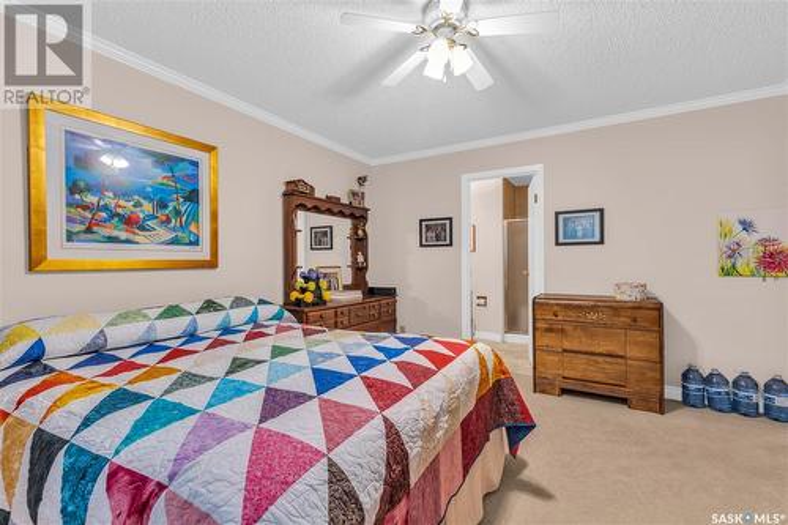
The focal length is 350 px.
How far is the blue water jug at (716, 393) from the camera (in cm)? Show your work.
Opposite edges: (715, 369), (719, 411)
Real size ≈ 33.9 cm
Size in the image = √((719 - 715)² + (411 - 369)²) = 42 px
Depth = focal length × real size / size in the image = 350 × 33.9 / 42 = 282.5 cm
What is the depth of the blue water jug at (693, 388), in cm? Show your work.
Opposite edges: (691, 364), (694, 407)
Real size ≈ 35.3 cm
Size in the image = √((694 - 691)² + (407 - 364)²) = 43 px
Depth = focal length × real size / size in the image = 350 × 35.3 / 43 = 287.3 cm
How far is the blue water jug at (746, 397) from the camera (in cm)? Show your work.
Opposite edges: (744, 371), (746, 416)
Real size ≈ 34.5 cm
Size in the image = √((746 - 744)² + (416 - 371)²) = 45 px
Depth = focal length × real size / size in the image = 350 × 34.5 / 45 = 268.3 cm
